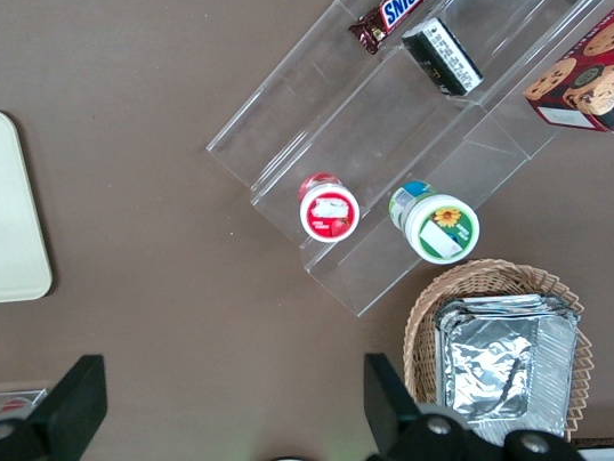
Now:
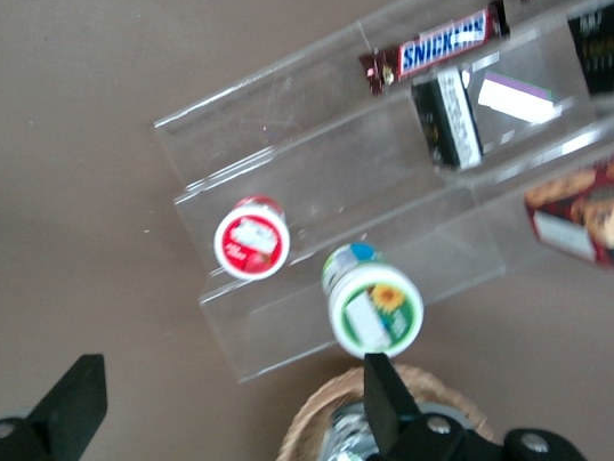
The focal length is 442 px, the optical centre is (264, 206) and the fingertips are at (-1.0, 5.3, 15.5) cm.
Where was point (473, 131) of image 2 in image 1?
[466, 61]
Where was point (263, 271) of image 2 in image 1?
[346, 231]
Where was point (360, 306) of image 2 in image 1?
[430, 230]
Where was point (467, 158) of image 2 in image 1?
[469, 83]
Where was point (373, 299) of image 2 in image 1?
[438, 221]
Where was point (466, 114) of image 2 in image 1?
[455, 50]
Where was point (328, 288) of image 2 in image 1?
[399, 225]
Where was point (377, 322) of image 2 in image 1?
[447, 236]
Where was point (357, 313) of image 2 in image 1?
[430, 235]
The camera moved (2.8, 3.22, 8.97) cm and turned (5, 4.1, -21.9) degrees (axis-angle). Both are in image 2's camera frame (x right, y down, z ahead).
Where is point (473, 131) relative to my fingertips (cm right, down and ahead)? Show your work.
In image 1: (466, 61)
Lens distortion: small
Corrected for the turn = (466, 61) rotated by (-5, -4.1, 21.9) degrees = (457, 181)
Disparity in y = 181 - 131 = 50 px
Pixels from centre = 181 - 206 = -25 px
Depth = (focal length * move down - pixels from centre * move ahead) / disparity = (442 * 3.22 - (-25) * 8.97) / 50 = (1423.24 - (-224.25)) / 50 = 1647.49 / 50 = 32.9 cm
Right of the camera = (x - centre x) * depth / focal length = (473 - 264) * 32.9 / 442 = 15.6 cm
Down from the camera = (y - centre y) * depth / focal length = (131 - 206) * 32.9 / 442 = -5.6 cm
From the fingertips = (right, down, depth) - fingertips = (15.6, -5.6, 32.9) - (-1.0, 5.3, 15.5) = (16.6, -10.9, 17.4) cm
Between the fingers? no
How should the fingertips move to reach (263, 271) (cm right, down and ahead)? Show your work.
In image 1: (346, 231)
Lens distortion: small
Corrected for the turn = (346, 231) rotated by (-5, -4.1, 21.9) degrees = (293, 292)
Disparity in x = 293 - 263 = 30 px
Pixels from centre = 293 - 264 = 29 px
Depth = (focal length * move right - pixels from centre * move ahead) / disparity = (442 * 2.8 - 29 * 8.97) / 30 = (1237.6 - 260.13) / 30 = 977.47 / 30 = 32.6 cm
Right of the camera = (x - centre x) * depth / focal length = (263 - 264) * 32.6 / 442 = -0.1 cm
Down from the camera = (y - centre y) * depth / focal length = (271 - 206) * 32.6 / 442 = 4.8 cm
From the fingertips = (right, down, depth) - fingertips = (-0.1, 4.8, 32.6) - (-1.0, 5.3, 15.5) = (0.9, -0.5, 17.1) cm
Between the fingers? no
